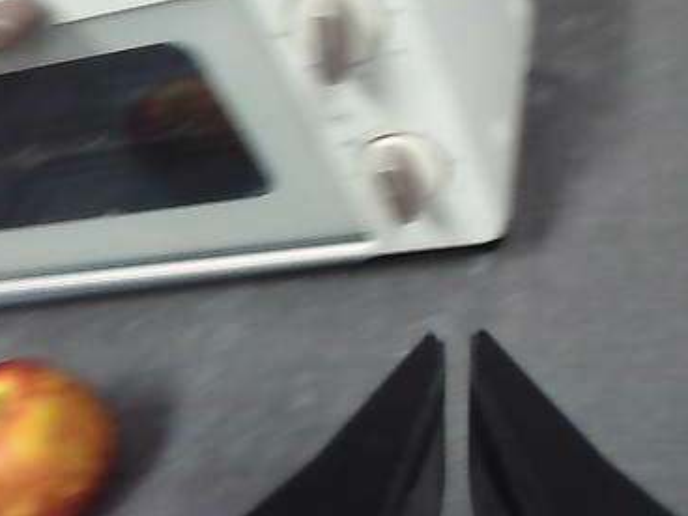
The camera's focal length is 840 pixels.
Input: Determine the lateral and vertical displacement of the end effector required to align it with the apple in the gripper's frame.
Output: Correction is 17cm to the left and 16cm down.
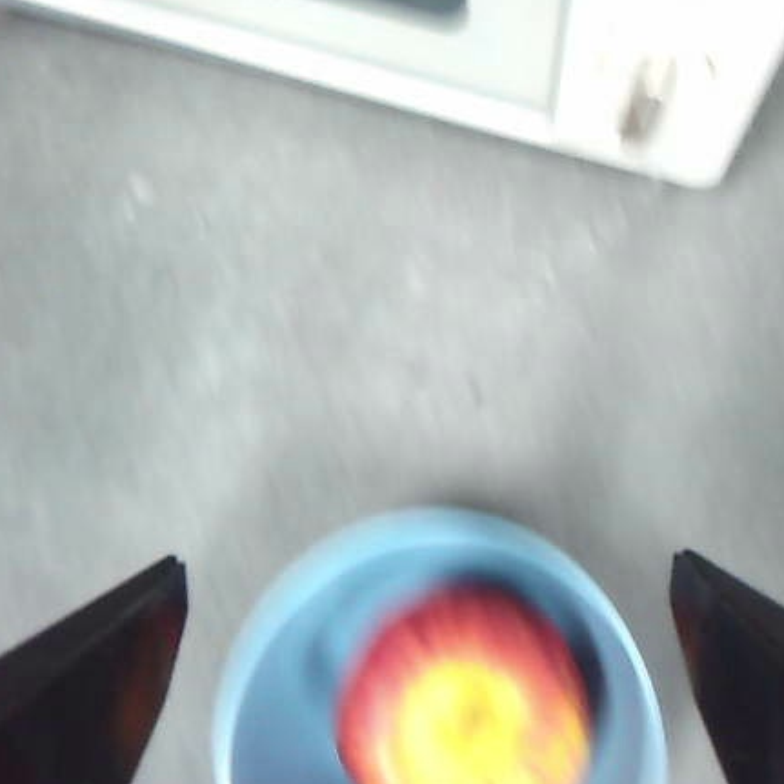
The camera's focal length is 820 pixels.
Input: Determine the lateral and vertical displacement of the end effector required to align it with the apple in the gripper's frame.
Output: Correction is 1cm to the right and 9cm down.
